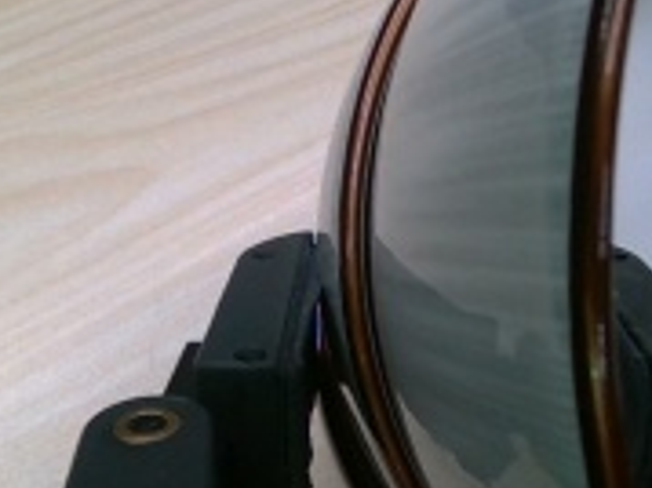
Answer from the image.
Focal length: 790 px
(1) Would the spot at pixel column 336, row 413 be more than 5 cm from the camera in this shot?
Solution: yes
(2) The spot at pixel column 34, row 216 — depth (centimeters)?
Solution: In this image, the depth of the spot at pixel column 34, row 216 is roughly 20.3 cm.
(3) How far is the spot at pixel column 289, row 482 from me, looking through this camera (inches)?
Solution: The spot at pixel column 289, row 482 is at a depth of 3.0 in.
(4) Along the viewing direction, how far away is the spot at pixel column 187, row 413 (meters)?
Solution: The spot at pixel column 187, row 413 sits 0.072 m from the camera.
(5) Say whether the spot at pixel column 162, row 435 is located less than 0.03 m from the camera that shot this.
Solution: no
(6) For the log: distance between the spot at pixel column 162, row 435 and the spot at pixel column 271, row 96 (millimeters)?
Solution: Going straight from the spot at pixel column 162, row 435 to the spot at pixel column 271, row 96 covers 169 mm.
